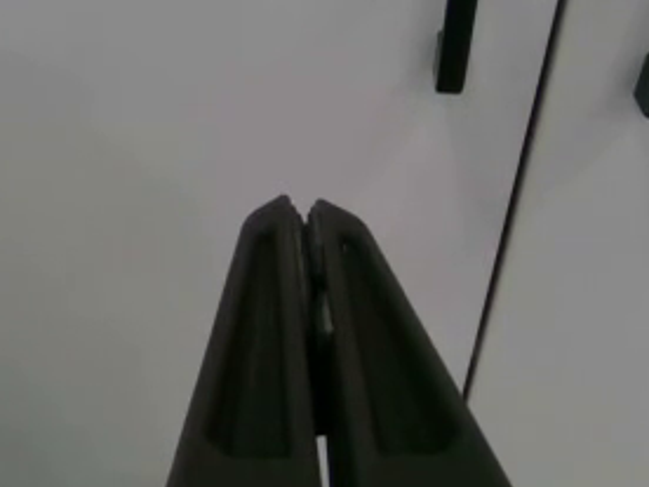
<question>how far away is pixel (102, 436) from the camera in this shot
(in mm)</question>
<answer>488</answer>
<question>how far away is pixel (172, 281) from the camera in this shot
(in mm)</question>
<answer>394</answer>
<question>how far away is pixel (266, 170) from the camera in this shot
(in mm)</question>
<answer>344</answer>
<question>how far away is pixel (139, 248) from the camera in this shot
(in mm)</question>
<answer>381</answer>
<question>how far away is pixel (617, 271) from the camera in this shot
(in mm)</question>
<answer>348</answer>
